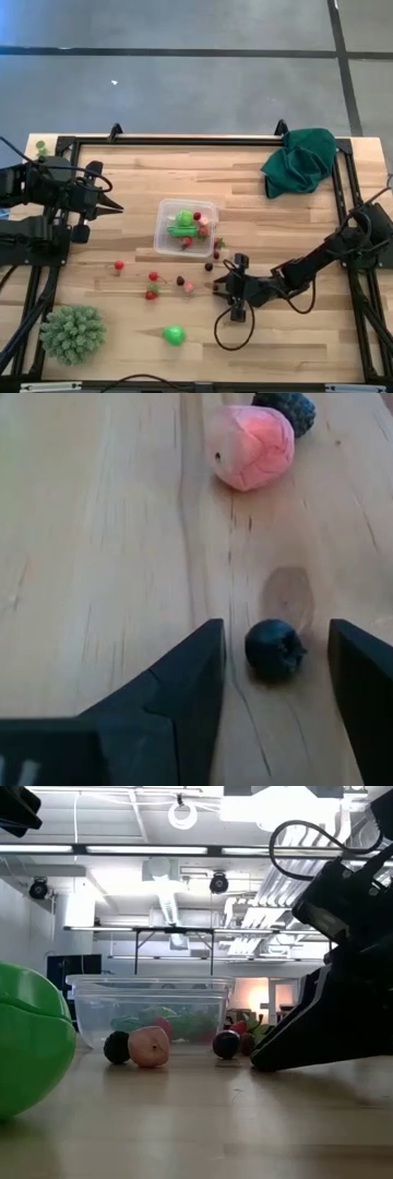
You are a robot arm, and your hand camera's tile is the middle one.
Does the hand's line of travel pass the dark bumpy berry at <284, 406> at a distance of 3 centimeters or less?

Nope.

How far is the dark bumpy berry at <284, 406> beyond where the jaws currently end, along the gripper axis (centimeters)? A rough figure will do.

7 centimeters.

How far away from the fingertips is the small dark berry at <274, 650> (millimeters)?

8 millimeters.

